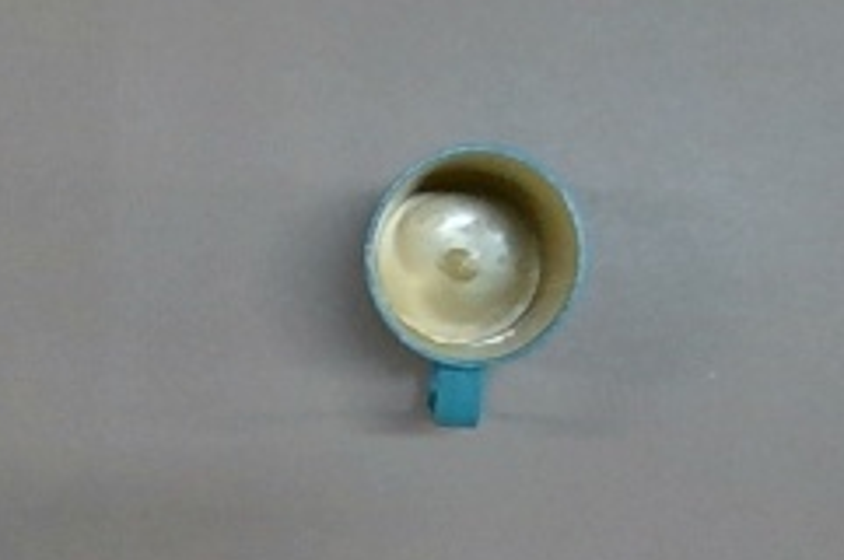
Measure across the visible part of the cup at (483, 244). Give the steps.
Actual size ≈ 9.1 cm
Opposite edges: (404, 341), (541, 173)
Size in the image = √((541 - 404)² + (341 - 173)²) = 217 px
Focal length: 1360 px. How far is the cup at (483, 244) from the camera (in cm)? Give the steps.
Depth = focal length · actual size / size in the image = 1360 · 9.1 / 217 = 57.0 cm
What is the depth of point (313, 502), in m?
0.614
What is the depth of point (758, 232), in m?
0.599
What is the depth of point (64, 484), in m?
0.614
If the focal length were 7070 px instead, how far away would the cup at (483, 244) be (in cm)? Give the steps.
Depth = focal length · actual size / size in the image = 7070 · 9.1 / 217 = 296.5 cm
